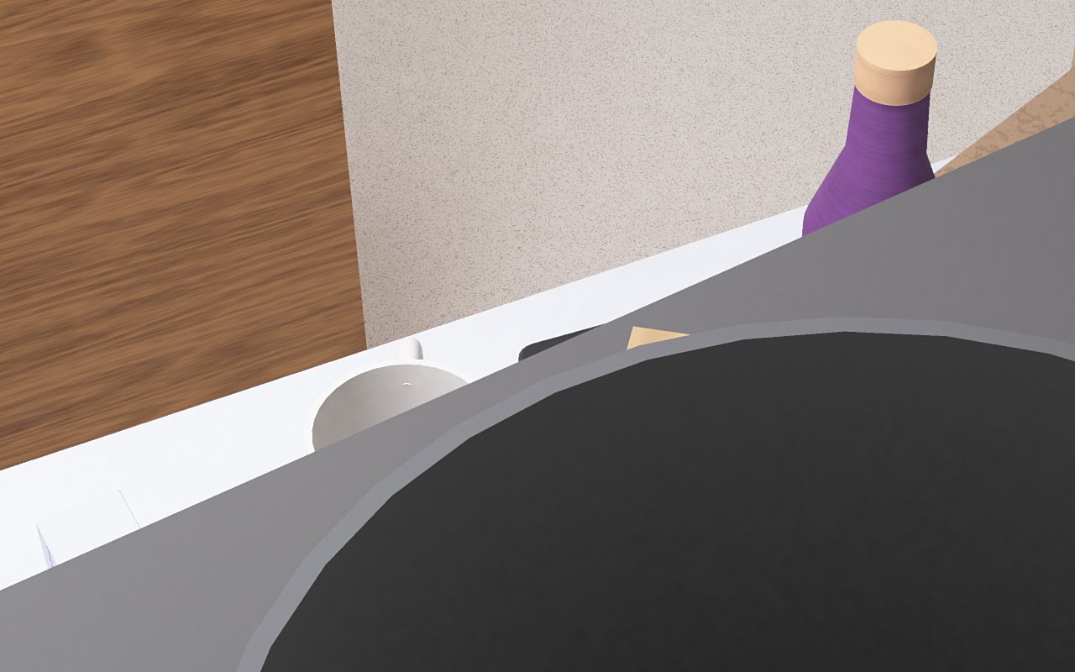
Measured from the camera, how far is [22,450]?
184.3 centimetres

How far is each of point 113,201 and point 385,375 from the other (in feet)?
2.475

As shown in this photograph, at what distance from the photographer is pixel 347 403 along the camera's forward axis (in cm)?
101.0

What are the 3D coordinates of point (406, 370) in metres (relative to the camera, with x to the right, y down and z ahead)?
(-0.055, 0.015, 1.010)

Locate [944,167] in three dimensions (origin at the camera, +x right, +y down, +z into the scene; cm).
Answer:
(17.9, -7.4, 106.8)

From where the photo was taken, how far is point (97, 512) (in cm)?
100.5

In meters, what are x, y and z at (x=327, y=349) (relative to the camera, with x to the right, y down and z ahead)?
(-0.165, 0.011, 1.910)

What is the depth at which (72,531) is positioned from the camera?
3.276ft

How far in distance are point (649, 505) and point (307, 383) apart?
30.04 inches

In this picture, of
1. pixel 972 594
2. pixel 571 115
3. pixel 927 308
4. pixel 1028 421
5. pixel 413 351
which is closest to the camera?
pixel 1028 421

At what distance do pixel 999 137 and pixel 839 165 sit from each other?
0.157 meters

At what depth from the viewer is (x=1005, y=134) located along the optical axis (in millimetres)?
1082

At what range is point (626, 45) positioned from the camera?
2578 millimetres

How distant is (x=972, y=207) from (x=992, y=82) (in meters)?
2.073

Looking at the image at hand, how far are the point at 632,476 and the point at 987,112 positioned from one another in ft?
7.202

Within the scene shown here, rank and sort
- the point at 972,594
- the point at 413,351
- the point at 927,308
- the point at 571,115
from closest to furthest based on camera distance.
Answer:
the point at 972,594
the point at 927,308
the point at 413,351
the point at 571,115

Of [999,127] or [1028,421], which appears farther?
[999,127]

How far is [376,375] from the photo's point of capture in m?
1.009

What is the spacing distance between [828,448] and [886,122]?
57.7 centimetres

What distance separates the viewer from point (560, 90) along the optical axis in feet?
8.296

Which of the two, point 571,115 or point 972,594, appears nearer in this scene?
point 972,594

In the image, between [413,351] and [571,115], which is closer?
[413,351]

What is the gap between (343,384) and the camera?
39.41 inches
